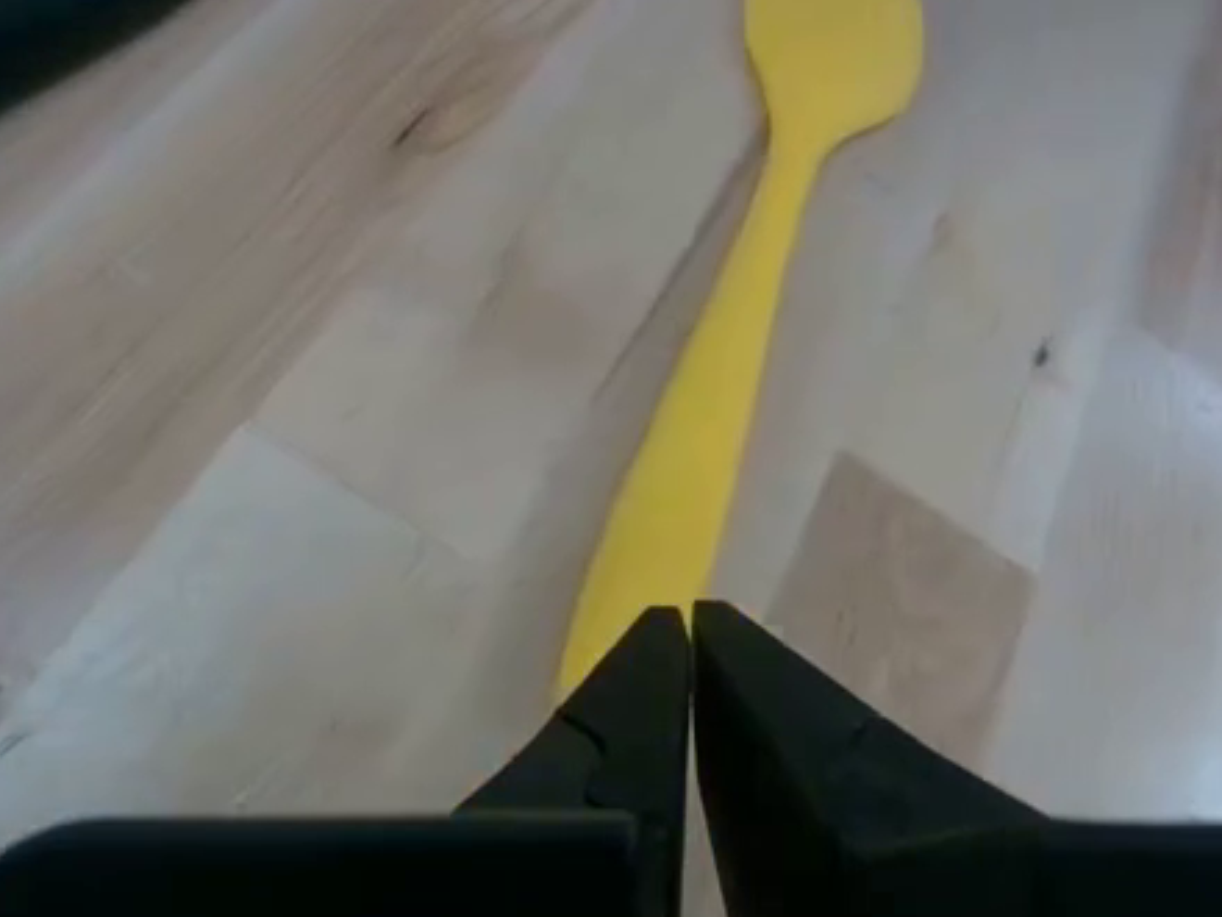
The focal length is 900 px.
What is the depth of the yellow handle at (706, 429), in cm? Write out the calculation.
Actual span: about 1.7 cm
Endpoints: (655, 409), (743, 444)
Span in the image = sqrt((743 - 655)^2 + (444 - 409)^2) = 95 px
Distance from the camera = focal length * actual span / span in the image = 900 * 1.7 / 95 = 16.1 cm
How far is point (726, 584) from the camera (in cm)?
15.1
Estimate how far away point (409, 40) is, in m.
0.17
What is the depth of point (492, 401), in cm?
14.9
